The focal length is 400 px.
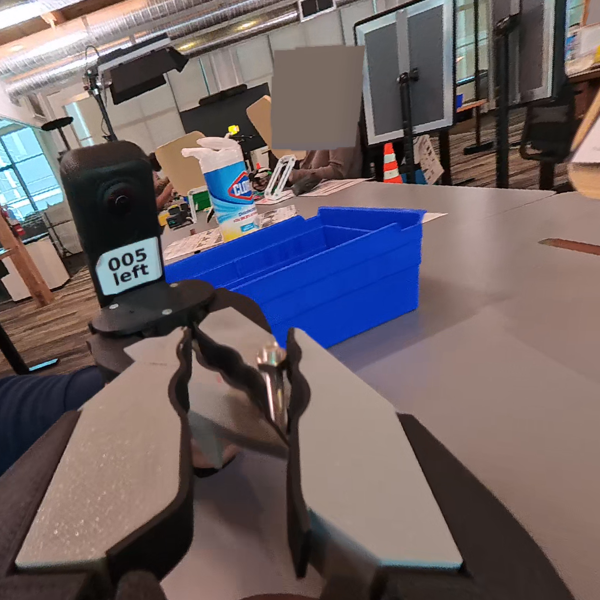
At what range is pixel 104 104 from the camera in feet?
4.969

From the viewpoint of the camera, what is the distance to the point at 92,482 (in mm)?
65

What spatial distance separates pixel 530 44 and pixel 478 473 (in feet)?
3.321

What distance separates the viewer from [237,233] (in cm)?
81.2

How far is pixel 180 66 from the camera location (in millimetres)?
1540

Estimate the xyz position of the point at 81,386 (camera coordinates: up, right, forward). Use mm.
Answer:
(-69, -177, 290)

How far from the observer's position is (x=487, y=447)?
258 millimetres

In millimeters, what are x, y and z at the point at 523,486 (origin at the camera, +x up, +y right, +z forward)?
(-105, 122, 227)

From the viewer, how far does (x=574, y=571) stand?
18.0 cm

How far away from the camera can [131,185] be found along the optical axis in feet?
0.684

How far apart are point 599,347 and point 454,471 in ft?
1.039

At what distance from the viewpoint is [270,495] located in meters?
0.250

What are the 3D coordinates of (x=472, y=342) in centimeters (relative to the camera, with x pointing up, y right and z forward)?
(-4.2, 14.8, 37.7)

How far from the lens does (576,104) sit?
2564 mm
